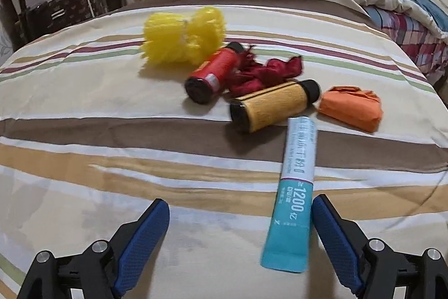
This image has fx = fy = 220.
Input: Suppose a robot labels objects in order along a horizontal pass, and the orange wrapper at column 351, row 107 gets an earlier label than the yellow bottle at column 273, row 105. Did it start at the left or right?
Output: right
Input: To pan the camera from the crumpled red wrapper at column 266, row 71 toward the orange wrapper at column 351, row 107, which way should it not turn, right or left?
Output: left
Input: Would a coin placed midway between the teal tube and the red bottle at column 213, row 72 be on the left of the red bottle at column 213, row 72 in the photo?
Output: no
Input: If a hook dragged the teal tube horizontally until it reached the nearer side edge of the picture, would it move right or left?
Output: right
